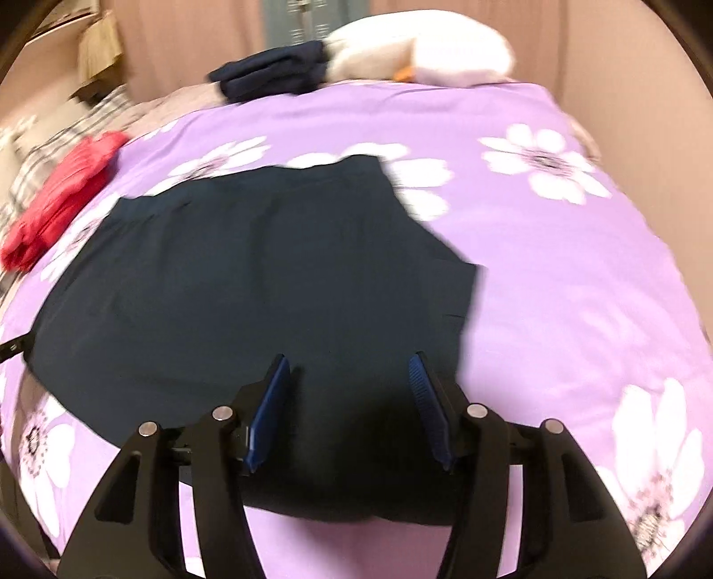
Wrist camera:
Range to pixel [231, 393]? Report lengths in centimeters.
13.1 centimeters.

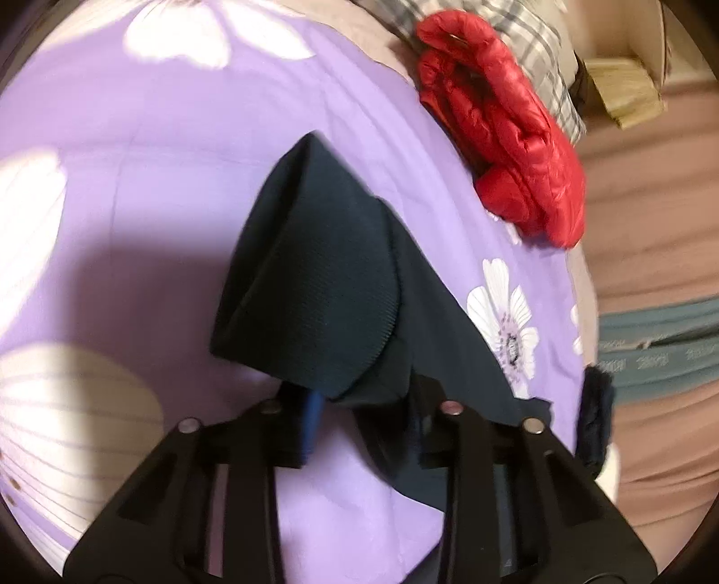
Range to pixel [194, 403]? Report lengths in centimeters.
8.7 centimeters.

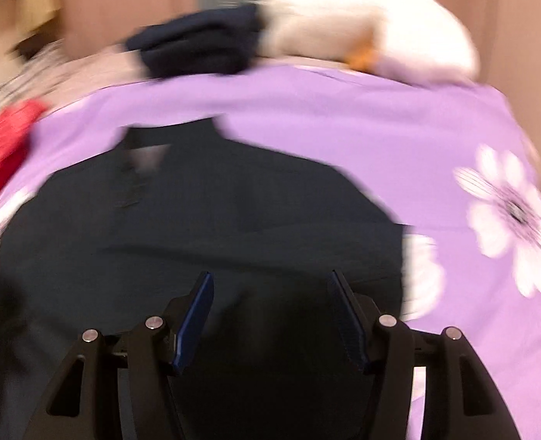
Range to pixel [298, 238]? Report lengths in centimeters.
18.7 centimeters.

